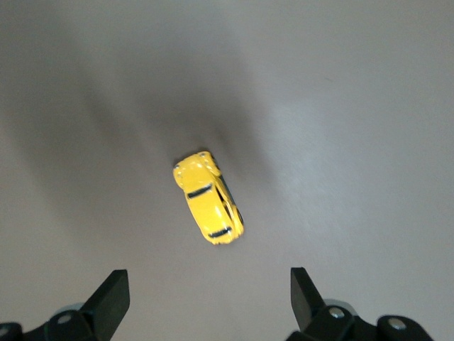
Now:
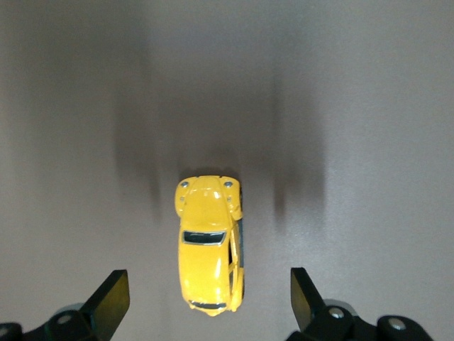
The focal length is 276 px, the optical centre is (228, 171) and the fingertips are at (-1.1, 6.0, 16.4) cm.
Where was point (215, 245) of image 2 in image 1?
[208, 192]
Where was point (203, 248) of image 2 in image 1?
[202, 196]
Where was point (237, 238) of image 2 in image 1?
[222, 187]
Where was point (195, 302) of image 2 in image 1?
[212, 233]
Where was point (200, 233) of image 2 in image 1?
[196, 190]
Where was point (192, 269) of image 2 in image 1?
[200, 211]
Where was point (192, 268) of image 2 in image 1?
[200, 211]
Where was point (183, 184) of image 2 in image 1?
[176, 167]
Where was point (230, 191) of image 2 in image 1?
[205, 158]
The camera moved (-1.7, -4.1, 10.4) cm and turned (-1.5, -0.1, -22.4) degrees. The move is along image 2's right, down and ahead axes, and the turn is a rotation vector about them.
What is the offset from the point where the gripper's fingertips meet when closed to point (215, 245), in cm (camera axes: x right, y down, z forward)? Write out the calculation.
In image 1: (208, 192)
Lens distortion: small
Without the rotation = (208, 192) rotated by (1.5, 0.1, 22.4) degrees = (203, 176)
Shift in y = 176 - 245 = -69 px
Pixels from centre = 176 - 171 = 5 px
Depth = (focal length * move down - pixels from centre * move ahead) / shift = (276 * (-4.1) - 5 * 10.4) / (-69) = (-1131.6 - 52) / (-69) = -1183.6 / (-69) = 17.2 cm
Right of the camera = (x - centre x) * depth / focal length = (215 - 228) * 17.2 / 276 = -0.8 cm
Down from the camera = (y - centre y) * depth / focal length = (245 - 171) * 17.2 / 276 = 4.6 cm
Offset = (right, down, depth) - fingertips = (-0.8, 4.6, 17.2) - (-1.1, 6.0, 16.4) = (0.3, -1.4, 0.8) cm
Would closing now pinch that exact spot? maybe
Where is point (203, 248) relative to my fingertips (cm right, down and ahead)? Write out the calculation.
In image 1: (202, 196)
Lens distortion: small
Without the rotation = (202, 196) rotated by (1.5, 0.1, 22.4) degrees = (196, 177)
Shift in y = 177 - 248 = -71 px
Pixels from centre = 177 - 171 = 6 px
Depth = (focal length * move down - pixels from centre * move ahead) / shift = (276 * (-4.1) - 6 * 10.4) / (-71) = (-1131.6 - 62.4) / (-71) = -1194 / (-71) = 16.8 cm
Right of the camera = (x - centre x) * depth / focal length = (203 - 228) * 16.8 / 276 = -1.5 cm
Down from the camera = (y - centre y) * depth / focal length = (248 - 171) * 16.8 / 276 = 4.7 cm
Offset = (right, down, depth) - fingertips = (-1.5, 4.7, 16.8) - (-1.1, 6.0, 16.4) = (-0.4, -1.3, 0.4) cm
Would closing now pinch that exact spot? maybe
